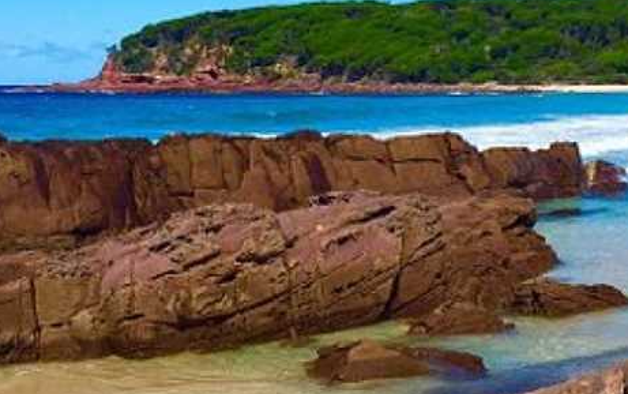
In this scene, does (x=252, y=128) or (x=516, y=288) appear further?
(x=252, y=128)

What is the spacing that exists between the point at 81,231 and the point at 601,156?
24099 millimetres

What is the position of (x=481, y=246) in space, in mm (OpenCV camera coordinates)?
(2028, 595, 15152)

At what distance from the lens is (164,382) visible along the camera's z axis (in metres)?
11.3

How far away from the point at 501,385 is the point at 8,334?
4756 mm

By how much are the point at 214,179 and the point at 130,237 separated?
7.29 m

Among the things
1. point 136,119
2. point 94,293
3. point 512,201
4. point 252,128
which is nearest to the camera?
point 94,293

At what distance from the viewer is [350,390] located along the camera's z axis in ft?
34.9

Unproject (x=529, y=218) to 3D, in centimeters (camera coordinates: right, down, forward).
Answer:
(296, 30, 1722)

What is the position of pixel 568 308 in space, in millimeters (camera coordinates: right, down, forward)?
(2822, 1240, 13878)

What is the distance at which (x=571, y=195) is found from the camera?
27.9 meters

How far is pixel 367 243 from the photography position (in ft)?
45.8

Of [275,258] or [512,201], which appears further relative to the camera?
[512,201]

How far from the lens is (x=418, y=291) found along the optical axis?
46.4 ft

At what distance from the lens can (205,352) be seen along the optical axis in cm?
1246

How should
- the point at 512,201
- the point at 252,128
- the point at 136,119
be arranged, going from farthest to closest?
1. the point at 136,119
2. the point at 252,128
3. the point at 512,201

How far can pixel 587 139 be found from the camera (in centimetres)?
4481

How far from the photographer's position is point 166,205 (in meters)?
20.2

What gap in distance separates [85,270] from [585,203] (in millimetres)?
16004

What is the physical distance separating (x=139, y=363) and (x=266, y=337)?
4.71 feet

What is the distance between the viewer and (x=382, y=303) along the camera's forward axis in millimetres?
13794

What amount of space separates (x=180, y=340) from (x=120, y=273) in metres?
0.95

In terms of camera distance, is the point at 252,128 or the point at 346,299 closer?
the point at 346,299
